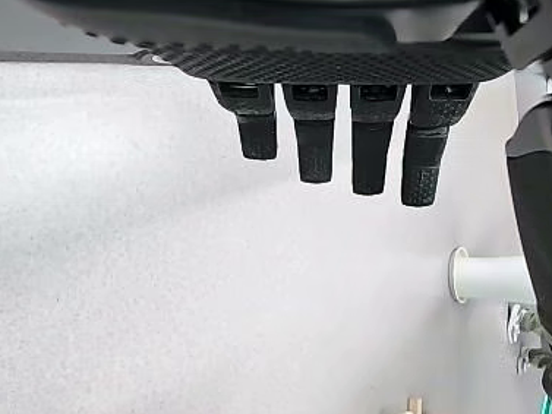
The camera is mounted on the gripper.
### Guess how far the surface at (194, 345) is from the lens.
78 cm

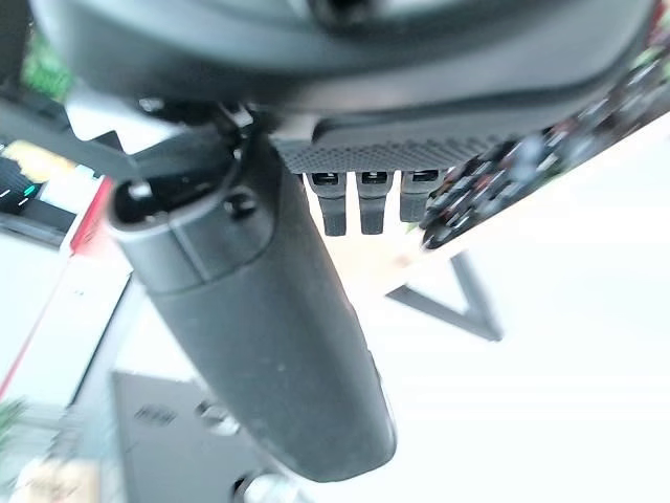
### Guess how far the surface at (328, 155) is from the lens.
8 cm

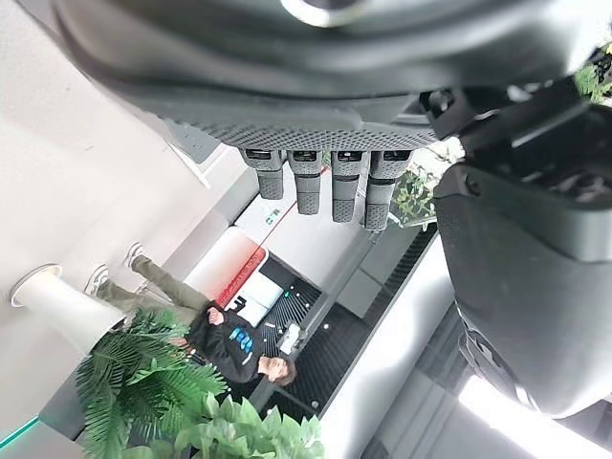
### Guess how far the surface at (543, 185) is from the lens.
5 cm

